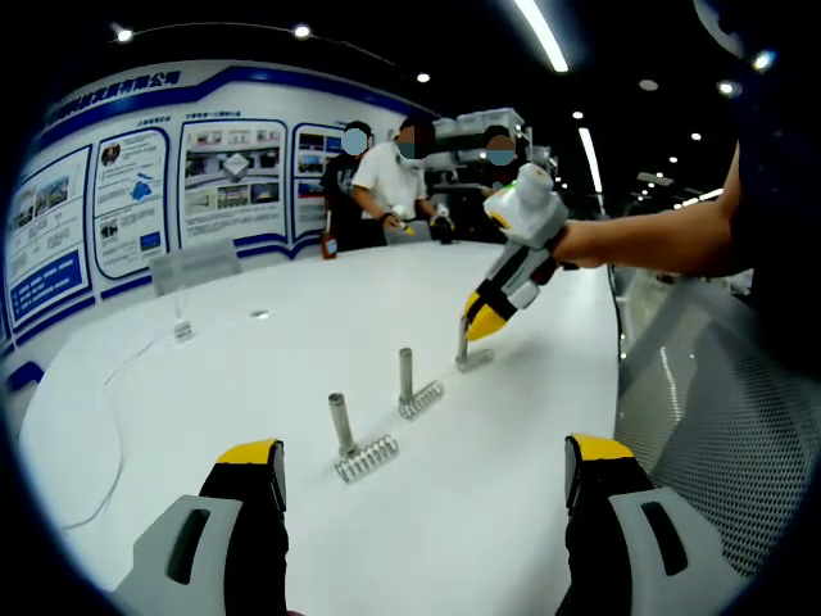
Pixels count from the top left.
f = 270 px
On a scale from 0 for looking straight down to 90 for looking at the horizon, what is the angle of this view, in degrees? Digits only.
70
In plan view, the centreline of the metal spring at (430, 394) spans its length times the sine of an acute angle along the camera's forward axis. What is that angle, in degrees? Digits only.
41
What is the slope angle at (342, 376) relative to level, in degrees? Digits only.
0
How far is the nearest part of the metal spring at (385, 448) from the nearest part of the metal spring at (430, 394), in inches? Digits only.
1.6
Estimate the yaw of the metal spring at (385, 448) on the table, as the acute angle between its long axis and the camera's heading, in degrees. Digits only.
49
